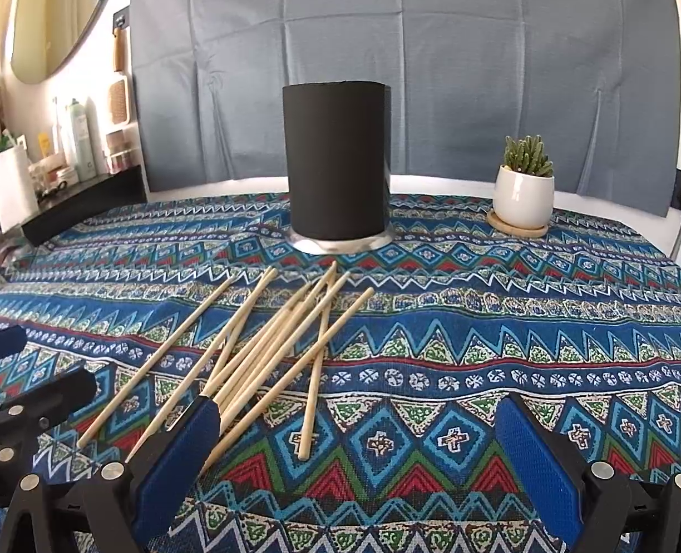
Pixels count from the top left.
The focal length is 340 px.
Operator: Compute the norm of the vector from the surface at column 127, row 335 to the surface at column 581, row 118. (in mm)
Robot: 718
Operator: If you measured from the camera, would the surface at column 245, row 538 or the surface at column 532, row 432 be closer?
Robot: surface at column 532, row 432
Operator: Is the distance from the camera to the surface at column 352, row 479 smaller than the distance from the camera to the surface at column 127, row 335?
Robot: Yes.
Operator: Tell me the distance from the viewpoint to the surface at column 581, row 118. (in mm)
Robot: 455
